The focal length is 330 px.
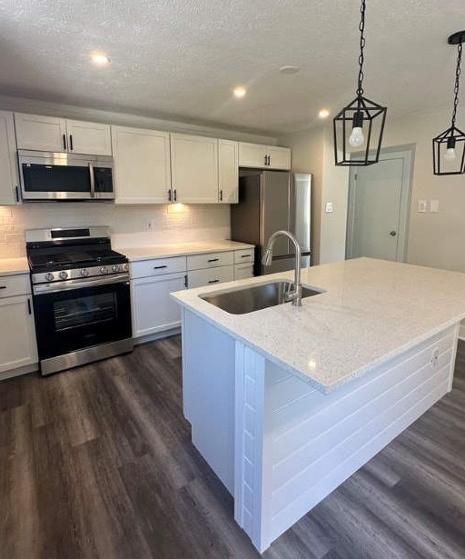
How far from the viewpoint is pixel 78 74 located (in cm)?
240

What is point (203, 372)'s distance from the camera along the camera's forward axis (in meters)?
1.72

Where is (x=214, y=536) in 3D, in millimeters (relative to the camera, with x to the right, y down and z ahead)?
(-79, 1136, 1435)

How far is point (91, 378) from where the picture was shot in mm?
2731

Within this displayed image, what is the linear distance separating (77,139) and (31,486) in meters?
2.67

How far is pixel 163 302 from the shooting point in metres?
3.40

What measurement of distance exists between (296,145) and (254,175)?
37.8 inches

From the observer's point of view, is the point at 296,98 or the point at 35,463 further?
the point at 296,98

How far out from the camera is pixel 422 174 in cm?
363

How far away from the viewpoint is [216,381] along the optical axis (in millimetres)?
1609

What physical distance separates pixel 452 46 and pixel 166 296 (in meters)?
2.94

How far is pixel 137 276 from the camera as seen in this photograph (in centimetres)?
318

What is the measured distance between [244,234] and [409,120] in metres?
2.21

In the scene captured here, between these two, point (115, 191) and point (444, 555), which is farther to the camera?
point (115, 191)

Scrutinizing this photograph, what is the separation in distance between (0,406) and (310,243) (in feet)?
11.9

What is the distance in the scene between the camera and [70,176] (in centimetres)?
288

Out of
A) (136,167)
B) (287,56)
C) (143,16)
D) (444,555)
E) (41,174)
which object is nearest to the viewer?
(444,555)

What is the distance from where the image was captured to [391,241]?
4.17 metres

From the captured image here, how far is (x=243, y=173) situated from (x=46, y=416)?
3.36 metres

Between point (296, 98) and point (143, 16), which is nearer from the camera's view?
point (143, 16)

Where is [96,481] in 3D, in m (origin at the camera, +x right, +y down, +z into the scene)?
(-0.72, 1.07, 1.72)

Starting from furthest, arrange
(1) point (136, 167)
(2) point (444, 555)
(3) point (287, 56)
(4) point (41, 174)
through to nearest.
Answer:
(1) point (136, 167) → (4) point (41, 174) → (3) point (287, 56) → (2) point (444, 555)

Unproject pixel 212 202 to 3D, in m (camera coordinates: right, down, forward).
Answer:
(-0.23, -0.91, 3.86)
